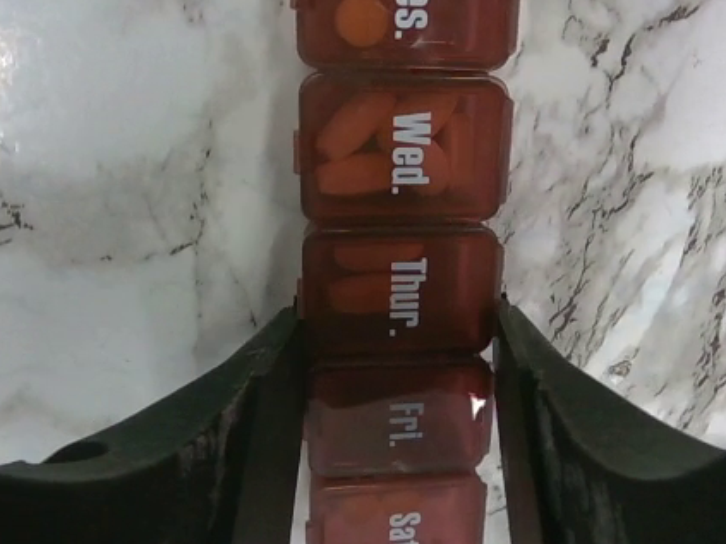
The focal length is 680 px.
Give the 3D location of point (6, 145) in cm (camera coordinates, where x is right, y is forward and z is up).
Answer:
(-6.9, 13.5, 2.5)

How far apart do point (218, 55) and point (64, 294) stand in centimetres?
6.0

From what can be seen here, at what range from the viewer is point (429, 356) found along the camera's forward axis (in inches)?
5.54

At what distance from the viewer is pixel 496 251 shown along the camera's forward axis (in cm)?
13.6

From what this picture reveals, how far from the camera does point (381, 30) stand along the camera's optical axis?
0.385 feet

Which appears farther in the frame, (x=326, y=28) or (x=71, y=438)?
(x=71, y=438)

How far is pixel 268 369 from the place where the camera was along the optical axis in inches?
4.32

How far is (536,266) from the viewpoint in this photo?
0.534ft

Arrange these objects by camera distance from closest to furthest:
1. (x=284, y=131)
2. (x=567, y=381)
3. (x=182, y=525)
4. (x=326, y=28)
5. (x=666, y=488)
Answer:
(x=666, y=488) → (x=182, y=525) → (x=567, y=381) → (x=326, y=28) → (x=284, y=131)

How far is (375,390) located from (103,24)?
0.290ft

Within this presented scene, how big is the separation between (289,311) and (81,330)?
4.5 centimetres

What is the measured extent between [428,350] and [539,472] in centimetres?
5.4

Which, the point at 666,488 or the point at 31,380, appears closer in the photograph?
the point at 666,488

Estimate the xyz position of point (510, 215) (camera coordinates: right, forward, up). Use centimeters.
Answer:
(3.5, 15.7, 1.3)

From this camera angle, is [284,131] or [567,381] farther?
[284,131]

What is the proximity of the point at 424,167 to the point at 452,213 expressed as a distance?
0.036ft

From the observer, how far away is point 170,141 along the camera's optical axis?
139 millimetres

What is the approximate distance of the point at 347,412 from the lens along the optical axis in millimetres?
141

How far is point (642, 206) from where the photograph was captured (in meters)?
0.161

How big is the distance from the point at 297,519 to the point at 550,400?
0.106 m

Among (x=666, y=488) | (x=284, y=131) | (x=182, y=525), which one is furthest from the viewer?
(x=284, y=131)

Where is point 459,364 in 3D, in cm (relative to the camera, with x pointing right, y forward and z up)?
(2.0, 14.1, -1.9)

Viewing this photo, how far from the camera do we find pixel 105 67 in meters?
0.133
